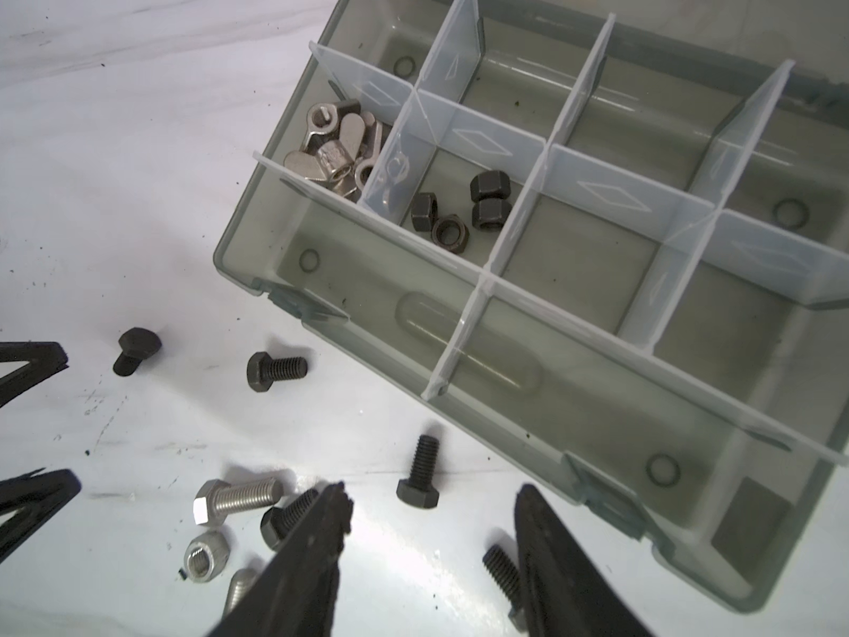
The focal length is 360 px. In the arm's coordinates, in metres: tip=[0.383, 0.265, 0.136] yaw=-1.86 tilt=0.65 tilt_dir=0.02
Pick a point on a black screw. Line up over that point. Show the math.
Black screw: at (419, 473)
Spot straight below the gripper: (470, 422)
Offset right in the picture: about -0.028 m
Offset up in the picture: about -0.025 m
Picture right, in the arm's axes = (cos(yaw), sin(yaw)) = (cos(-1.86), sin(-1.86)) = (-0.285, -0.958)
Picture up, in the arm's axes = (-sin(yaw), cos(yaw)) = (0.958, -0.285)
Move = offset right * picture right + offset up * picture up = -0.028 * (-0.285, -0.958) + (-0.025) * (0.958, -0.285) = (-0.016, 0.034) m
Target = tip + move = (0.383, 0.265) + (-0.016, 0.034) = (0.367, 0.299) m
Length of the move = sqrt((-0.016)^2 + 0.034^2) = 0.038 m
Lined up before moving (within 0.02 m)? 0.038 >= 0.02, so no
